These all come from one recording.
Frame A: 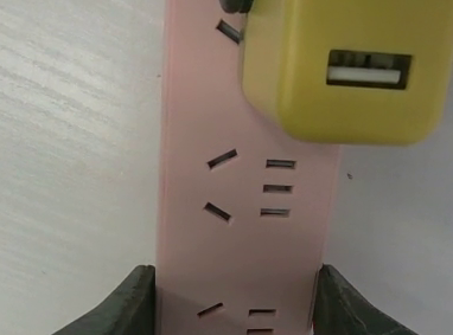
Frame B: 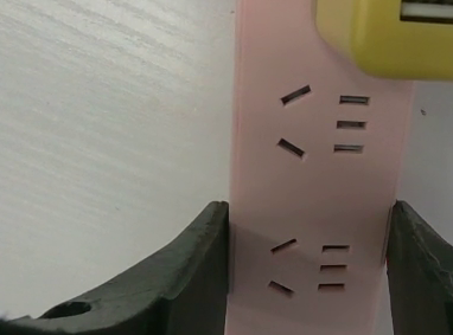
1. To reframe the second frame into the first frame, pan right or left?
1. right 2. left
1
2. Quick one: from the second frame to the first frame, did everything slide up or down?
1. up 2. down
2
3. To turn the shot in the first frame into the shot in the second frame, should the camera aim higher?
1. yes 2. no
2
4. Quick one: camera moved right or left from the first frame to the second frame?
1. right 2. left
2
